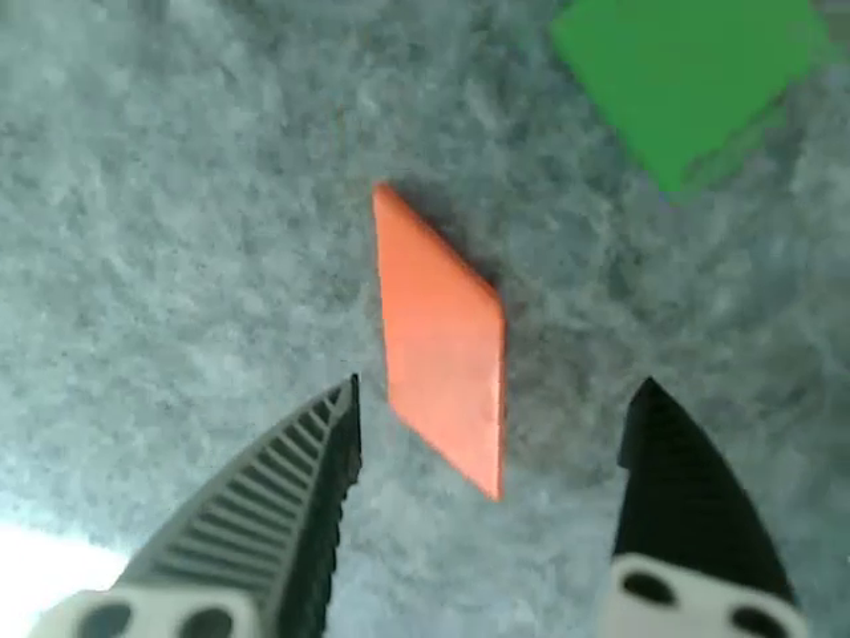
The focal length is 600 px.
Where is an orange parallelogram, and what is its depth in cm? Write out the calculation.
Pixel: (441, 346)
Edge pixels: (383, 346), (505, 335)
Span in pixels = sqrt((505 - 383)^2 + (346 - 335)^2) = 122 px
Real span: about 2.9 cm
Distance from the camera = focal length * real span / span in pixels = 600 * 2.9 / 122 = 14.3 cm
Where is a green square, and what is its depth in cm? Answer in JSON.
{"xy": [683, 72], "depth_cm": 11.3}
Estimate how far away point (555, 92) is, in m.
0.122
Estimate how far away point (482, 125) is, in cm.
12.4
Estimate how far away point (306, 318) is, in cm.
13.9
